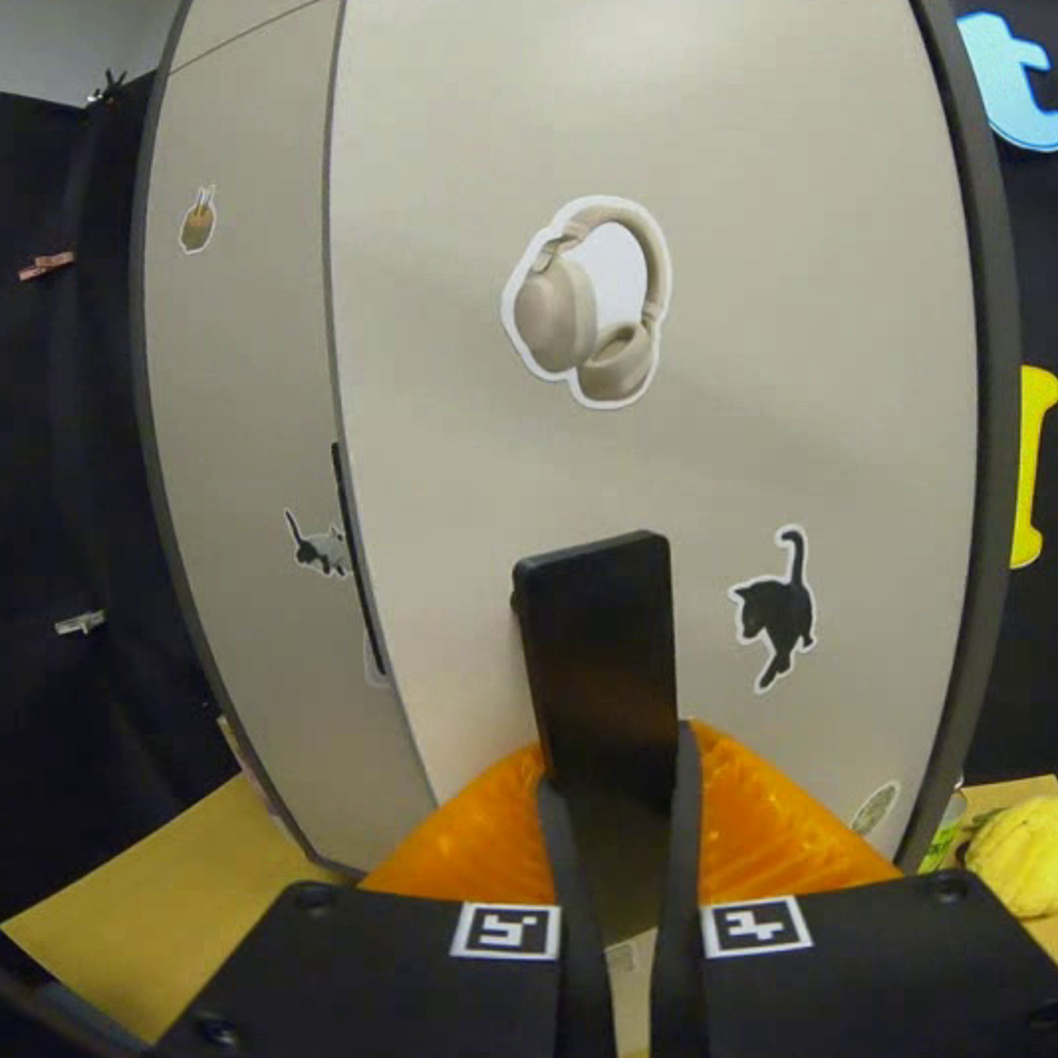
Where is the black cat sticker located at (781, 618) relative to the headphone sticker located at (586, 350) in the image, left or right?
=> Right.
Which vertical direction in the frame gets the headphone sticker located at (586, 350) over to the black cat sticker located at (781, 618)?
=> Down.
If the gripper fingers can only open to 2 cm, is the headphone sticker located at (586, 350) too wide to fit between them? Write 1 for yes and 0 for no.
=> 1
